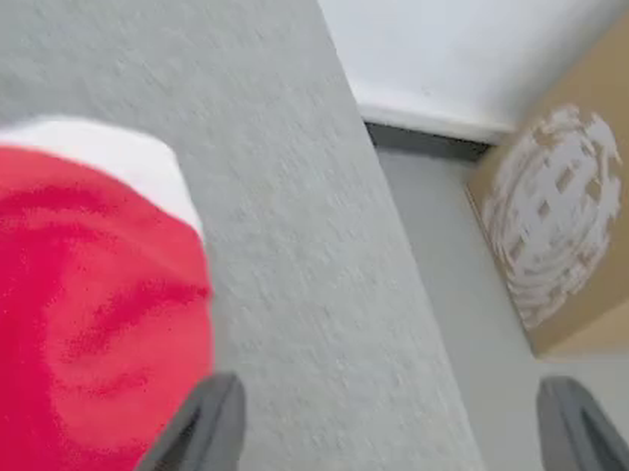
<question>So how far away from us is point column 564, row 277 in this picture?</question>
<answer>34.3 in</answer>
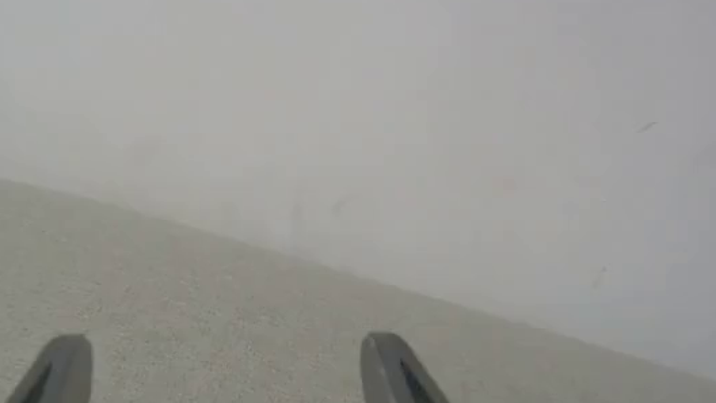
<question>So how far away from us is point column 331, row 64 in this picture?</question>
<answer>21.1 in</answer>
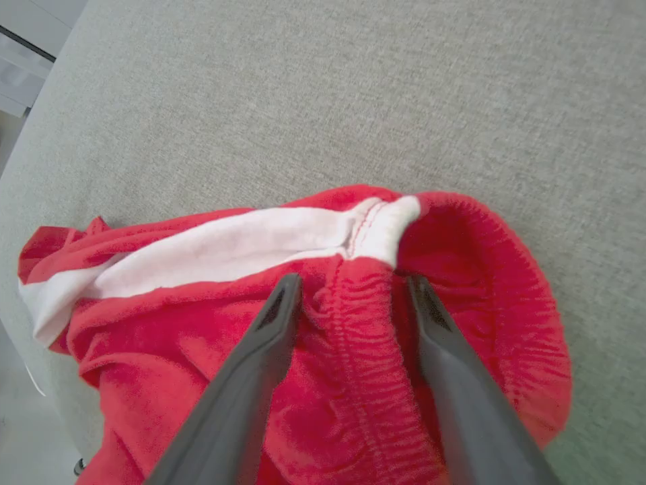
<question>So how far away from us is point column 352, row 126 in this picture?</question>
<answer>5.9 in</answer>
